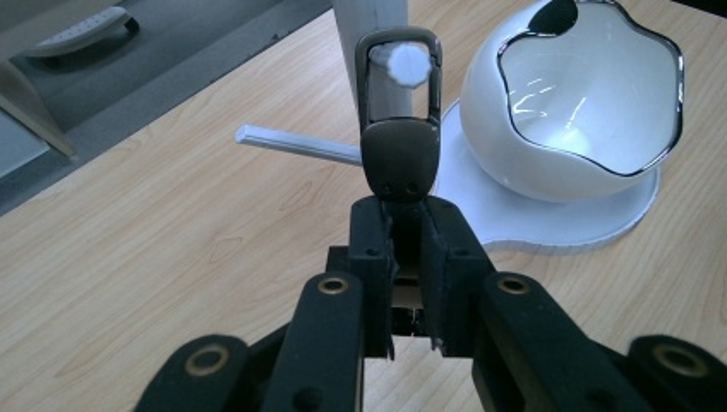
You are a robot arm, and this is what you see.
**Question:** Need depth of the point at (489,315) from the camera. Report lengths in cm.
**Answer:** It's 7.0 cm away.

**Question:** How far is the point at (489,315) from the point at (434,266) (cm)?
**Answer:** About 1.9 cm apart.

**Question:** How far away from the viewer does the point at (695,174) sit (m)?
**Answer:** The depth is 0.281 m.

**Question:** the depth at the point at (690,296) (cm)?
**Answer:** Around 23.8 cm.

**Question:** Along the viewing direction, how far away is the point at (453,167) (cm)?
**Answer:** Maybe 29.5 cm.

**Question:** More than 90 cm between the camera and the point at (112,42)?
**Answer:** yes

